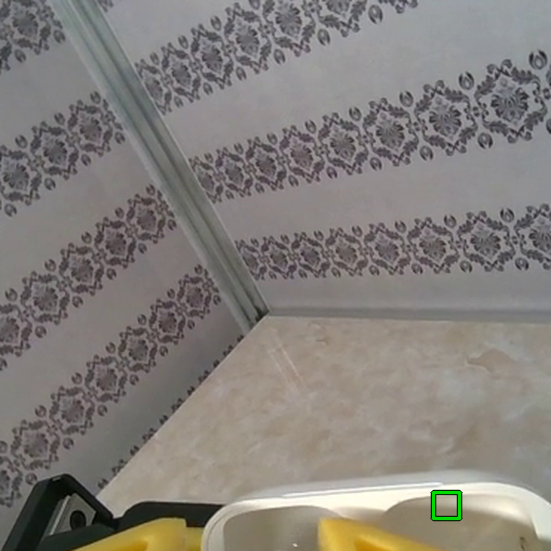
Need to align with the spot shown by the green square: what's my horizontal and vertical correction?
right: 31 mm, up: 6 mm
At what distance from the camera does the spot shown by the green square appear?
93 mm
